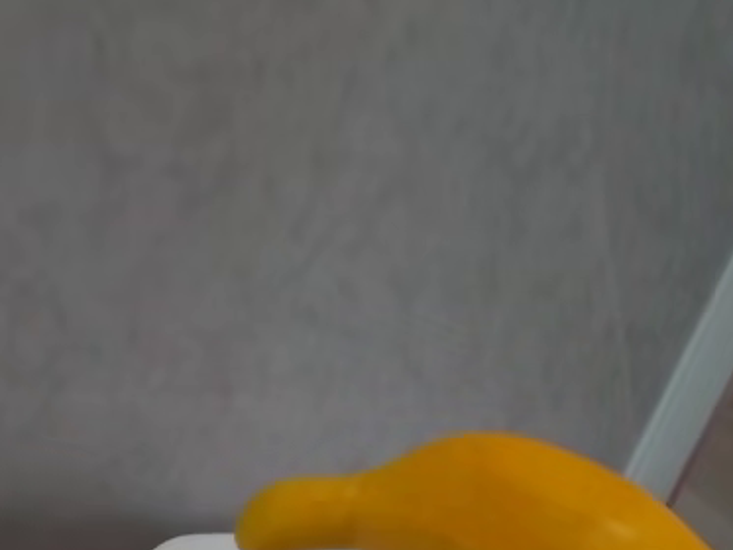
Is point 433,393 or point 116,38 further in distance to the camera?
point 433,393

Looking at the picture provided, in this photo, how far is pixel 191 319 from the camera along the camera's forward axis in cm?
56.5

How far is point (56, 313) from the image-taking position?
524 millimetres

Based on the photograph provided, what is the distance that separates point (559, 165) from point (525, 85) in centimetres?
6.3

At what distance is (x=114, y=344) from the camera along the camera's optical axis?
0.550 metres

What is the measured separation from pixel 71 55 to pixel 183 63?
46 millimetres

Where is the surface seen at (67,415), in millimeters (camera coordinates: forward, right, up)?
(553, -134, -64)

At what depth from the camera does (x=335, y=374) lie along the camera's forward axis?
630 millimetres

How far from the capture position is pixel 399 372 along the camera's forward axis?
658mm

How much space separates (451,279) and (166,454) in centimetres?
17.5

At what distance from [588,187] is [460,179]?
10.3cm

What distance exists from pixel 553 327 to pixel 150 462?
0.863 feet

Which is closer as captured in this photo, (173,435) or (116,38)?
(116,38)

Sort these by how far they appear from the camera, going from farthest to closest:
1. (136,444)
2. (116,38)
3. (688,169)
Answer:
1. (688,169)
2. (136,444)
3. (116,38)

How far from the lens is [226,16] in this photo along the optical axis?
1.634ft

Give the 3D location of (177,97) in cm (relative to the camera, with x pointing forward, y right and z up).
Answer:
(50.6, -7.8, 7.4)

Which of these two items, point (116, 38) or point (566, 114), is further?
point (566, 114)

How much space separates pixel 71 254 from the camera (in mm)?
516

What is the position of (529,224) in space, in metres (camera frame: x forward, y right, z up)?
(0.667, 0.091, 0.028)

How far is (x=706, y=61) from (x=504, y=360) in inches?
8.30

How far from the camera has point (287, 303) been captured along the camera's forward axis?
1.933 feet

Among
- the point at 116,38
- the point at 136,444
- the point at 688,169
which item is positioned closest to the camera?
the point at 116,38

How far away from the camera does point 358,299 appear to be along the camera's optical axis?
61.3cm
